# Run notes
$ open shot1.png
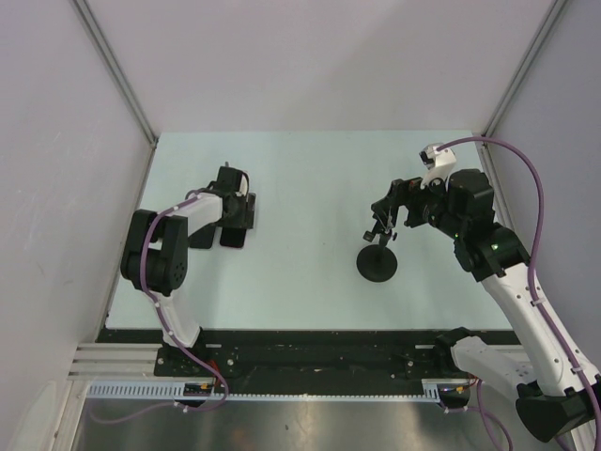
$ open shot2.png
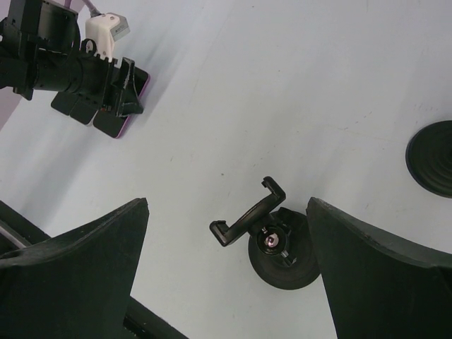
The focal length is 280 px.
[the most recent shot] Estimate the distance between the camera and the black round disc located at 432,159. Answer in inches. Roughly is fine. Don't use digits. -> Fifteen inches
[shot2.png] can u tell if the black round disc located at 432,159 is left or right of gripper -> Right
